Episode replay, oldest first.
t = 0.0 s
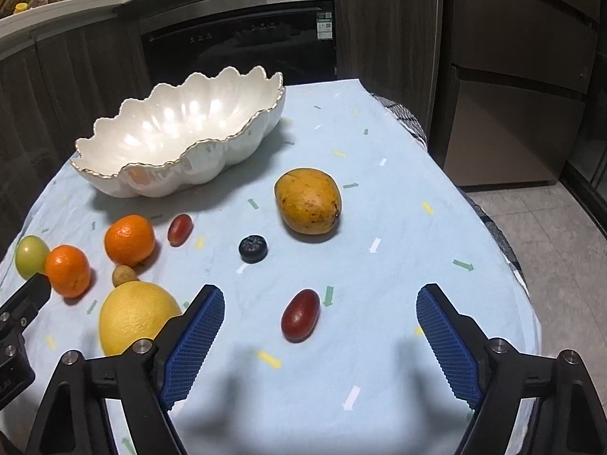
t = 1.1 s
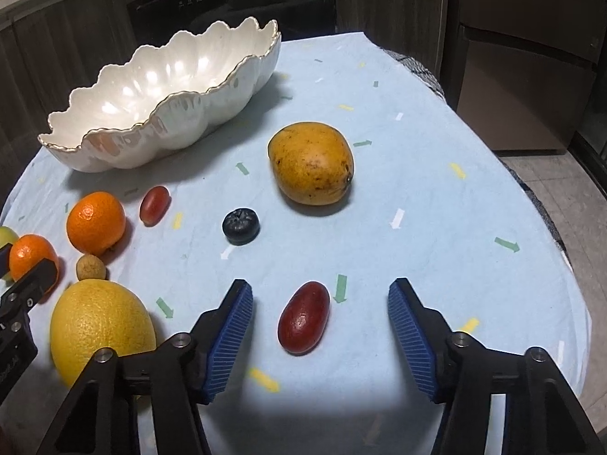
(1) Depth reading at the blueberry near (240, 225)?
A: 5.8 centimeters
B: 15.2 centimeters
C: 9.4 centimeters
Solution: B: 15.2 centimeters
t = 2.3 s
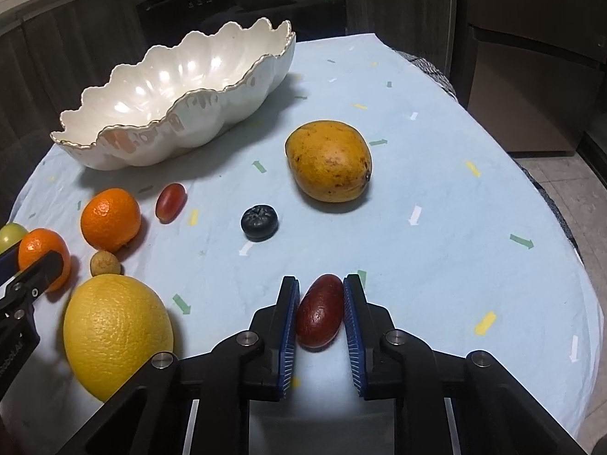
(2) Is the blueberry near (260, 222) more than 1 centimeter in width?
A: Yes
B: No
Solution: A: Yes
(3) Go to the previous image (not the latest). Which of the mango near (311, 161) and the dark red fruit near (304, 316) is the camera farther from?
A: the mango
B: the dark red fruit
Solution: A: the mango
